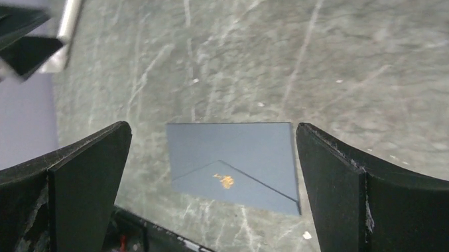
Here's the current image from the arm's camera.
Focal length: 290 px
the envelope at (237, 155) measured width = 11.0 cm
